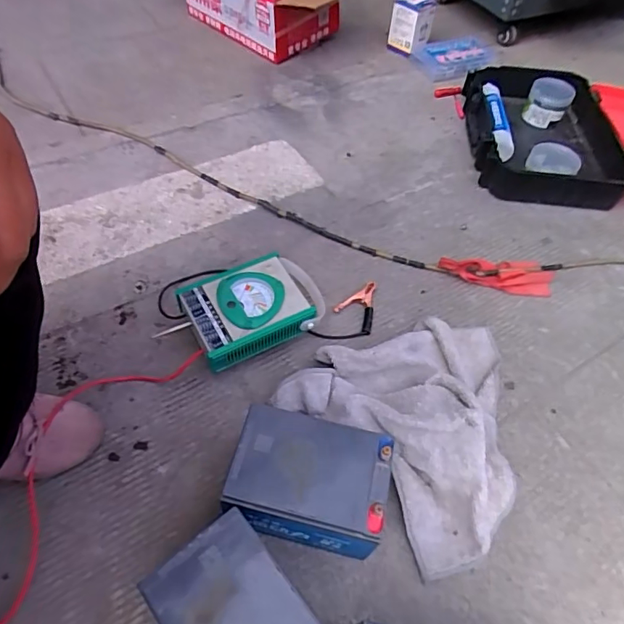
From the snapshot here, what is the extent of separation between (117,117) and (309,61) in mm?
440

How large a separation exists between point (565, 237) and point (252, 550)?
2.292ft

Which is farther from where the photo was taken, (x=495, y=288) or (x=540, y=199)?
(x=540, y=199)

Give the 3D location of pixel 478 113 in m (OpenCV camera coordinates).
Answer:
(0.324, -0.387, 0.946)

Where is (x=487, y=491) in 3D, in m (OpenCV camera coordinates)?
(0.178, 0.182, 0.492)

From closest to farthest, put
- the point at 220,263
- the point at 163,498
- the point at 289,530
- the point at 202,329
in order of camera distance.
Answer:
the point at 289,530, the point at 163,498, the point at 202,329, the point at 220,263

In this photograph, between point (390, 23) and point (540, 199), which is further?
point (390, 23)

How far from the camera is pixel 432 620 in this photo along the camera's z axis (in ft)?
1.558

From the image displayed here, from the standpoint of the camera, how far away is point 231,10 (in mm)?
1023

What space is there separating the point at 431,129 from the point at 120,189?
61.6cm

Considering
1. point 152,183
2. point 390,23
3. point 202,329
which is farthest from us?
point 390,23

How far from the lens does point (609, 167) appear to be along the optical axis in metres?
0.929

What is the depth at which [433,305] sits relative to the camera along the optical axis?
0.703 m

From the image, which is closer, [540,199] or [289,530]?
[289,530]

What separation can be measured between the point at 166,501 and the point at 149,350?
190mm

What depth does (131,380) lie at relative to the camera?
59.2cm

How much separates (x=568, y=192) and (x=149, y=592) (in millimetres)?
846

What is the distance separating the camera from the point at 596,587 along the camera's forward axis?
0.506 m

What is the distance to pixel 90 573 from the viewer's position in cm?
47.7

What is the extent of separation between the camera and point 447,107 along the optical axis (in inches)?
40.73

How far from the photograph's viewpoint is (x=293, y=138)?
0.884m

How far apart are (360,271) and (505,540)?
1.297 ft

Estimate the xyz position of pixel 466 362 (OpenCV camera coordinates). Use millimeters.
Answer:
(204, 66, 639)
